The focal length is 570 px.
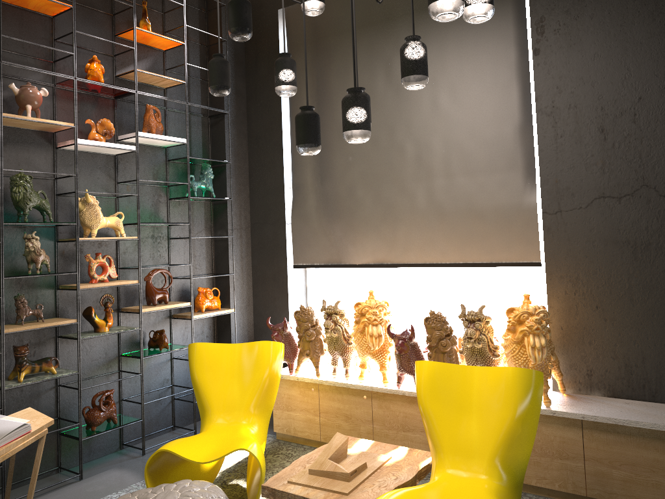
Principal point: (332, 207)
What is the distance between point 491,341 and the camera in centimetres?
353

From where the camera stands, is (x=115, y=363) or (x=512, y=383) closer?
(x=512, y=383)

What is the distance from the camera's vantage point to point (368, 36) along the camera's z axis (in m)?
4.77

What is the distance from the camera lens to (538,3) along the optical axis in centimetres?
377

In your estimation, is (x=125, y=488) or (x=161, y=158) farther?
(x=161, y=158)

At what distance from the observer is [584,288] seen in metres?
3.57

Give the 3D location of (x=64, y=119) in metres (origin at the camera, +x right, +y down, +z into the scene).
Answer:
(-1.96, -0.65, 4.21)

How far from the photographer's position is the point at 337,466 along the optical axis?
2.97 m

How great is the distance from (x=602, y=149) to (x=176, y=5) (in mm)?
3753

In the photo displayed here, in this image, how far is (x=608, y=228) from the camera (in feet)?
11.5

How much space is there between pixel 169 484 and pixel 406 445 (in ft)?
5.41

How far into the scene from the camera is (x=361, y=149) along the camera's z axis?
4.78 metres

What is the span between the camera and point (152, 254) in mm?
4769

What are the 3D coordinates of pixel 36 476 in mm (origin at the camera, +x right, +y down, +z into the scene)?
(-1623, 1473, 3151)

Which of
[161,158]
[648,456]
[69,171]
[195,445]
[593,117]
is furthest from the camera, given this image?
[161,158]

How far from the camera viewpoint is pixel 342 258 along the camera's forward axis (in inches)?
192

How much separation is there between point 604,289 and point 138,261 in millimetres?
3233

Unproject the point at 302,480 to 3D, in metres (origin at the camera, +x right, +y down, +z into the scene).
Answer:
(-0.15, 1.39, 2.94)

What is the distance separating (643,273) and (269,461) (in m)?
2.74

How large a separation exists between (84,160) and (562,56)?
136 inches

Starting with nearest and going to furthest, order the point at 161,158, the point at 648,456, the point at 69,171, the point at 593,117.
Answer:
the point at 648,456
the point at 593,117
the point at 69,171
the point at 161,158

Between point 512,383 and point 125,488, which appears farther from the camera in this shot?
point 125,488

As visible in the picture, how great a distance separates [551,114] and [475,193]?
0.80m
